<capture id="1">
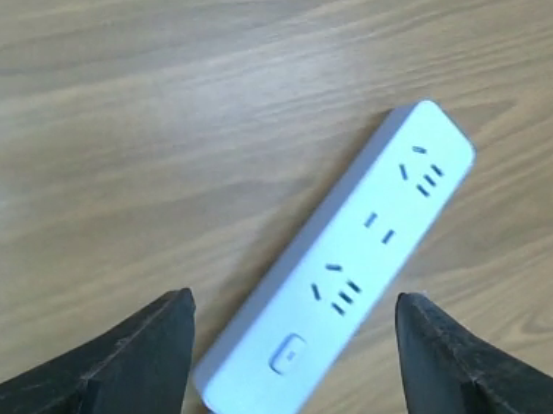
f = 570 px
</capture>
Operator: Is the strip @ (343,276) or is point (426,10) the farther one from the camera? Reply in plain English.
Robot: It would be point (426,10).
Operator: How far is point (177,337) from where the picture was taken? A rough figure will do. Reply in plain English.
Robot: Looks like 0.13 m.
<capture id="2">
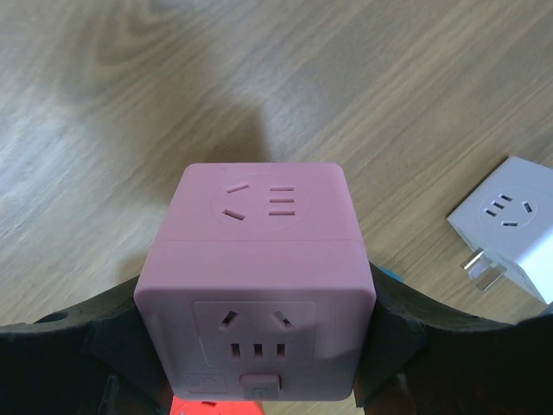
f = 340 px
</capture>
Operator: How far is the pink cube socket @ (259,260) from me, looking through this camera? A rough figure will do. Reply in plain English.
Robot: I'd say 0.09 m.
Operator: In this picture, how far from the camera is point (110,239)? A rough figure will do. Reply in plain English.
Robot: That's 0.17 m.
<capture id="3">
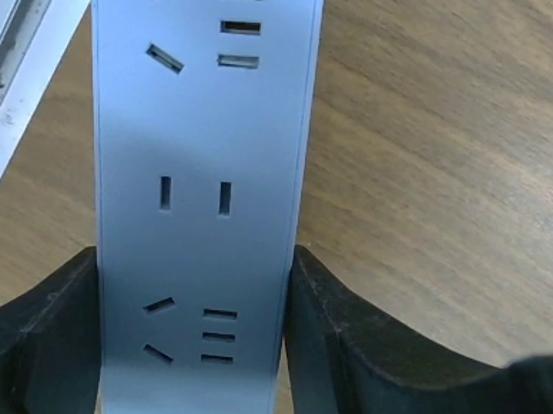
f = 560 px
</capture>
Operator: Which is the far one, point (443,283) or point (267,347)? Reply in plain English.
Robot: It would be point (443,283).
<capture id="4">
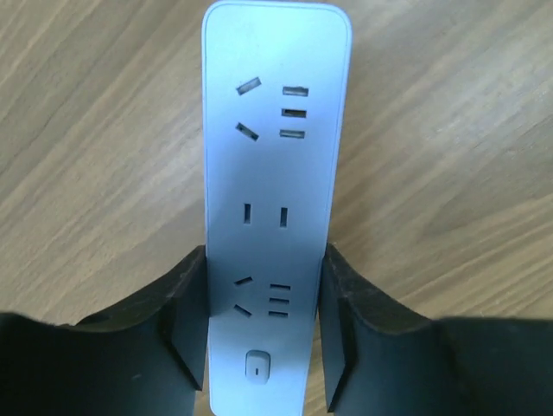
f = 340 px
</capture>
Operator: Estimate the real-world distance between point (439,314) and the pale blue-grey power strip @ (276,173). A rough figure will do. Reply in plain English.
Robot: roughly 0.11 m
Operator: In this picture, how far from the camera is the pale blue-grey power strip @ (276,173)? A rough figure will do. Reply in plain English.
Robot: It's about 0.11 m away.
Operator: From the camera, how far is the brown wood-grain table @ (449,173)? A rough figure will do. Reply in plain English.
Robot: The depth is 0.13 m.
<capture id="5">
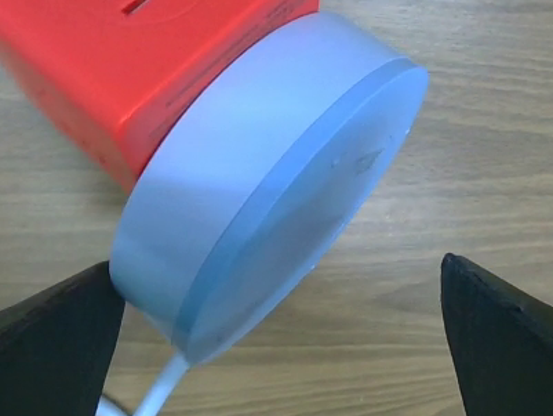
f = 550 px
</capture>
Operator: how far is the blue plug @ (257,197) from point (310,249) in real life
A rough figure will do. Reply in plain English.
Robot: I get 0.05 m.
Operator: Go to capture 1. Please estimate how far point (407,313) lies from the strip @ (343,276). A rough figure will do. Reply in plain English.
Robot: It comes to 0.13 m.
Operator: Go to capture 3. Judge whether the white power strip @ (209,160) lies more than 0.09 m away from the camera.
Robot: yes
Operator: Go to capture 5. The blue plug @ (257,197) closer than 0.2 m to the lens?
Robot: yes
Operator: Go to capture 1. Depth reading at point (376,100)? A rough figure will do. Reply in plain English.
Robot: The depth is 0.29 m.
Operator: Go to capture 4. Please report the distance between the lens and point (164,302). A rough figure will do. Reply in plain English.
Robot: I'd say 0.08 m.
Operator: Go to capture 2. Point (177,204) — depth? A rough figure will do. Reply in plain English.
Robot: About 0.11 m.
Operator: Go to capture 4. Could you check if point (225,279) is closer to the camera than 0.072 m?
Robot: no
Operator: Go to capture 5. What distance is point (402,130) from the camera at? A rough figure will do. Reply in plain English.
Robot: 0.16 m, roughly.
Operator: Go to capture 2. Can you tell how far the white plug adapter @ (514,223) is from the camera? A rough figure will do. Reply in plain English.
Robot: About 0.20 m.
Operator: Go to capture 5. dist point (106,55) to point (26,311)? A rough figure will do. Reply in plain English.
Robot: 0.05 m or so.
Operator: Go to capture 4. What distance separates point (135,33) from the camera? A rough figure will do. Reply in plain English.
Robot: 0.12 m or so.
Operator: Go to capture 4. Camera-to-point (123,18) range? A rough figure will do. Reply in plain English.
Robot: Roughly 0.12 m.
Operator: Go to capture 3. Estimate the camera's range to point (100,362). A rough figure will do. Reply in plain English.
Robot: The depth is 0.13 m.
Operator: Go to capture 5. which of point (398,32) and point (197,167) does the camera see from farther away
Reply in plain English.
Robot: Point (398,32), by depth.
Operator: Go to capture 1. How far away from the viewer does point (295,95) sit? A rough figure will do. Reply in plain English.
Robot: Looks like 0.27 m.
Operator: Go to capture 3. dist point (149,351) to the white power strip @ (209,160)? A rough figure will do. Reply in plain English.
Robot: About 0.05 m, straight-line.
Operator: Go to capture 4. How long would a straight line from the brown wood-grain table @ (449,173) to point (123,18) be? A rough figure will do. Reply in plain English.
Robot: Just about 0.14 m.
